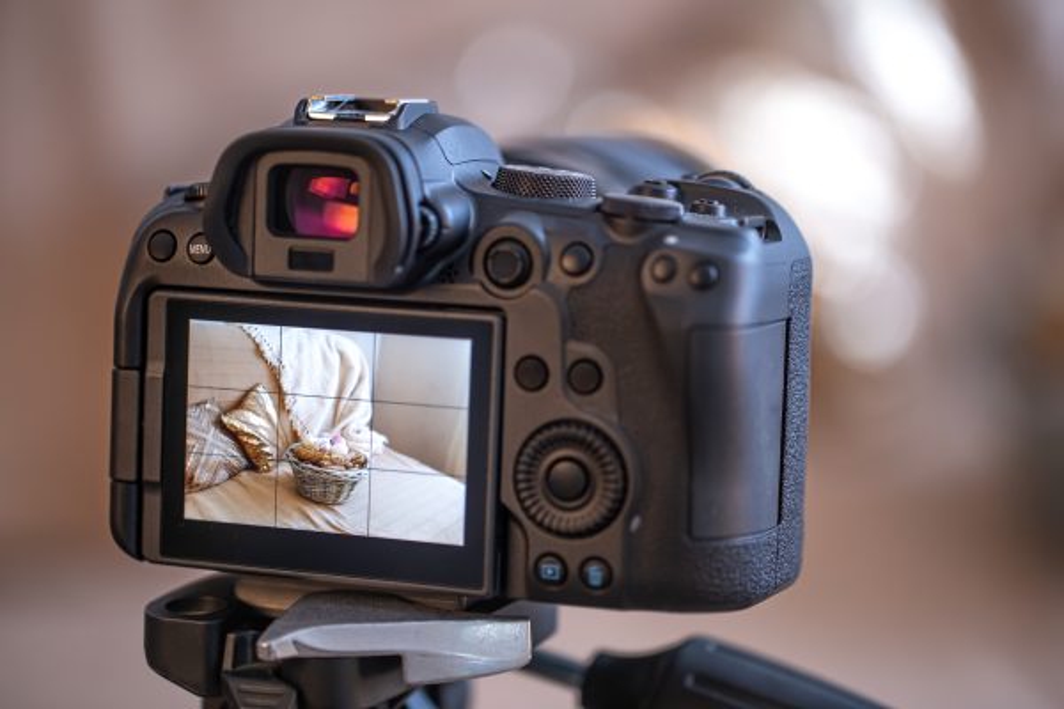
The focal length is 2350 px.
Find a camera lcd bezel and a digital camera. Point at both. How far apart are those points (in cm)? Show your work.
Camera lcd bezel: at (334, 546), depth ≈ 48.3 cm
Digital camera: at (461, 367), depth ≈ 47.0 cm
Difference in the image plane ≈ 4.6 cm
Depth difference = 48.3 − 47.0 = 1.3 cm
Distance = √(difference in the image plane² + depth difference²) = √(4.6² + 1.3²) = 4.8 cm
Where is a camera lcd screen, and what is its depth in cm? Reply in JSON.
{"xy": [328, 440], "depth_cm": 48.2}
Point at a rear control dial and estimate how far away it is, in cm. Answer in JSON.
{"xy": [570, 479], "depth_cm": 46.7}
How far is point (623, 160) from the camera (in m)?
0.591
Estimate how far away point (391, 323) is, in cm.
47.3
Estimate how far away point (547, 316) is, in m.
0.467
